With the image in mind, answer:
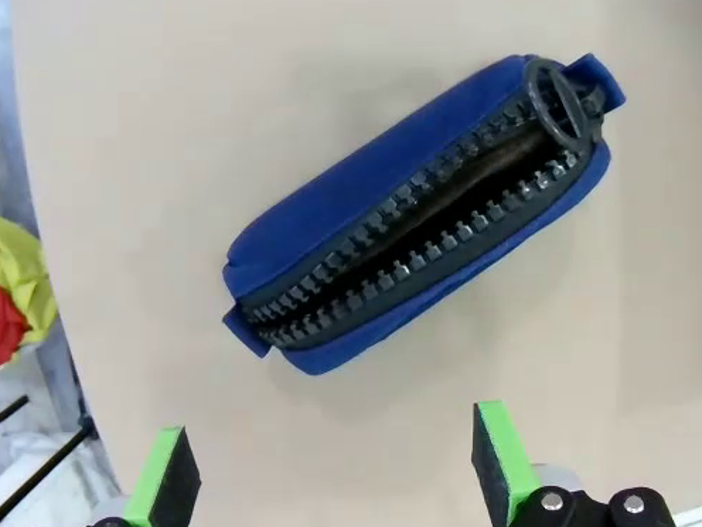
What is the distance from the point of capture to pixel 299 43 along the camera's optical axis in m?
0.29

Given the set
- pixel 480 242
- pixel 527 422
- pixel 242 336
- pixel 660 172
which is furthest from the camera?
pixel 527 422

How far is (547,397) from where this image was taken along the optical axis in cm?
32.9

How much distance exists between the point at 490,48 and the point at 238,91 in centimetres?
15.4

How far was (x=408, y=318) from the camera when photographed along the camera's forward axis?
0.758ft

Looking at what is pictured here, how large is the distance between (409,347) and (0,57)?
4.445 ft

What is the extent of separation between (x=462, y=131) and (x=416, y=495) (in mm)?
268

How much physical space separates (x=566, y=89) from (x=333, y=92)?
0.14 m

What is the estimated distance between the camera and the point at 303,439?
34.7cm

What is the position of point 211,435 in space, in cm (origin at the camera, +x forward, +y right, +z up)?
(35.2, -10.2, -12.6)

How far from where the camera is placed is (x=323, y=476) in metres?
0.35

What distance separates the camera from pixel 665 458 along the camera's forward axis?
33.6cm

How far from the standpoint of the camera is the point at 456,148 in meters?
0.20

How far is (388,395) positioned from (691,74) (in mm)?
301

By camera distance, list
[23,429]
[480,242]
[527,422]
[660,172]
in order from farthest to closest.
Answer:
[23,429] → [527,422] → [660,172] → [480,242]

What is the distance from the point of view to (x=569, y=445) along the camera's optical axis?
33.7 centimetres

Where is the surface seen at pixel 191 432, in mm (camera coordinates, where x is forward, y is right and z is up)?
(353, -117, -125)

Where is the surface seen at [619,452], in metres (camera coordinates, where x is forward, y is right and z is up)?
(0.337, 0.207, -0.141)

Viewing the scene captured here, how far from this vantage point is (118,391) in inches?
13.75

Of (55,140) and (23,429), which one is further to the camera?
(23,429)

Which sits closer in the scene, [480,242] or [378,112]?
[480,242]

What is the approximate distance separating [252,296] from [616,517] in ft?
0.62

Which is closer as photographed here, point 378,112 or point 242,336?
point 242,336
